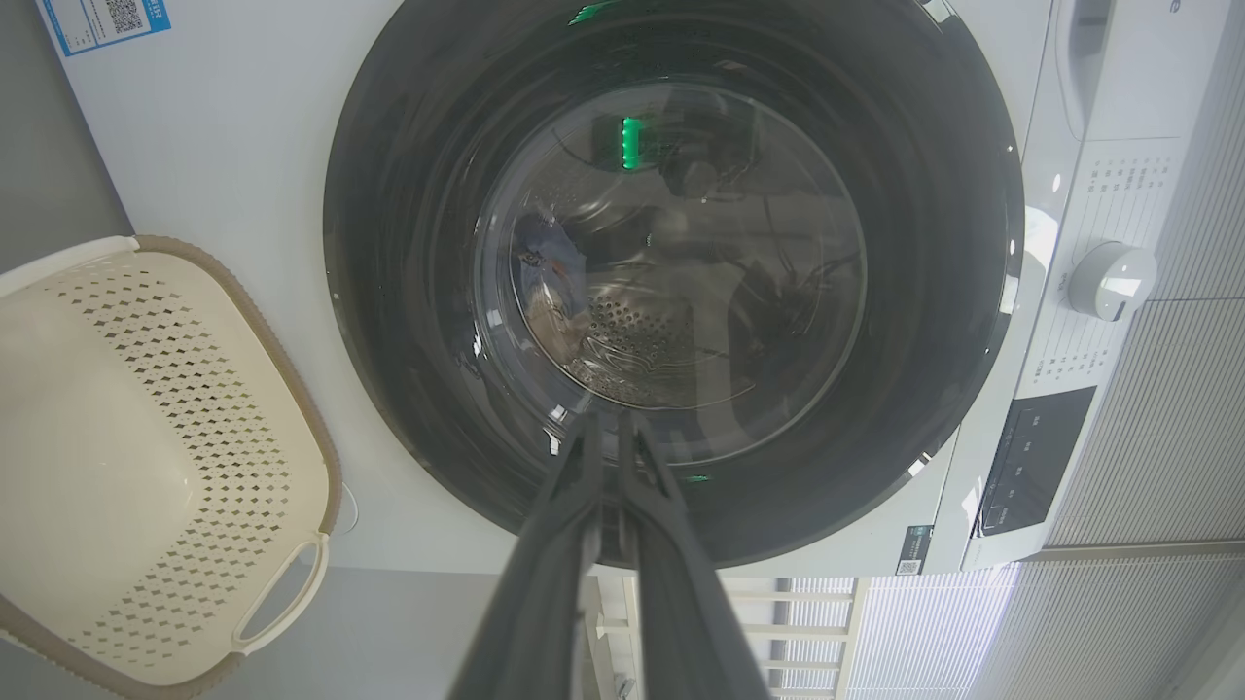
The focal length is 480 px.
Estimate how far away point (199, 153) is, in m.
0.342
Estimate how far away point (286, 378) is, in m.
0.394
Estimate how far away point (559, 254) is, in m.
0.371
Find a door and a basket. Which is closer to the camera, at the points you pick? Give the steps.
Door: pixel (934, 195), depth ≈ 28.2 cm
Basket: pixel (147, 448), depth ≈ 39.4 cm
Compare the depths: 28.2 < 39.4
Closer to the camera: door
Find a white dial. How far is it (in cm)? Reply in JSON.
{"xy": [1109, 280], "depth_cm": 30.6}
